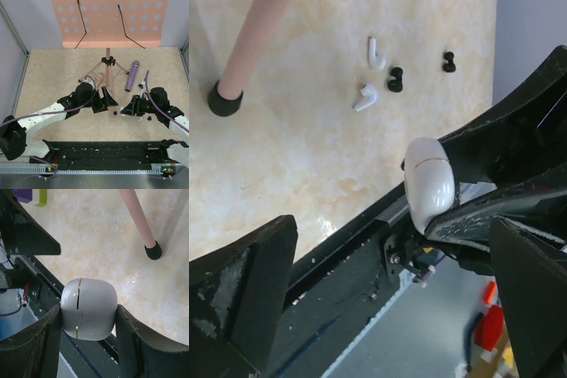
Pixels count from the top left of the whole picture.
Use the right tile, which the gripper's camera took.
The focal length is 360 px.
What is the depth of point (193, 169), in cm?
23.8
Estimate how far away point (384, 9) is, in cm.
35.7
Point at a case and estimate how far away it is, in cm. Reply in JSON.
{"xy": [429, 184], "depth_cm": 18.1}
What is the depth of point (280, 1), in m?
0.144
